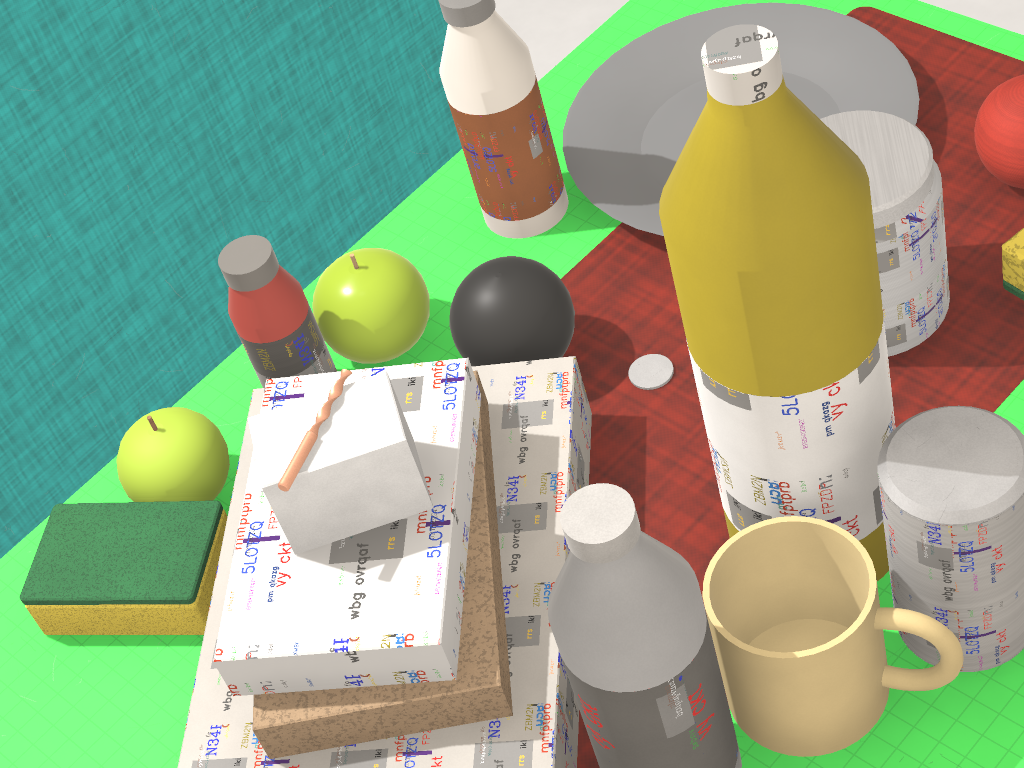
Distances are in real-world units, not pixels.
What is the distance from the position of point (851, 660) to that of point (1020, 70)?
0.478 metres

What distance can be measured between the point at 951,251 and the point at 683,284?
0.322 m

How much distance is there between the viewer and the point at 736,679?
0.859m

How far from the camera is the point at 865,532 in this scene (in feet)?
2.971

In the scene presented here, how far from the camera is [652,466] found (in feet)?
3.336

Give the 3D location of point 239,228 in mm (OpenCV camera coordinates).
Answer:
(-219, -125, 1534)

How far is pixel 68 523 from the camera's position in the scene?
103.3 centimetres

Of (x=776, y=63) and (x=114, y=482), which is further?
(x=114, y=482)

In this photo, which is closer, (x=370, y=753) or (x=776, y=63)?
(x=776, y=63)

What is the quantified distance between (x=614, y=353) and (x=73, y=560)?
0.318m

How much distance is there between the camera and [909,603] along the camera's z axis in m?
0.871

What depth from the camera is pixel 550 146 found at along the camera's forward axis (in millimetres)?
1129

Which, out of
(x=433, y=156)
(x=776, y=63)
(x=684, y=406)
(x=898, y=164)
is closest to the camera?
(x=776, y=63)

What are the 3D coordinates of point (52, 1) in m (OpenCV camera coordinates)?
(-0.317, -0.264, 1.315)

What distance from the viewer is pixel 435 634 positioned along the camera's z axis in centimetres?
84.1

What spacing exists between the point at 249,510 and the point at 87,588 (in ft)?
0.448

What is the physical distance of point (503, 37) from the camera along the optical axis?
106.9 cm
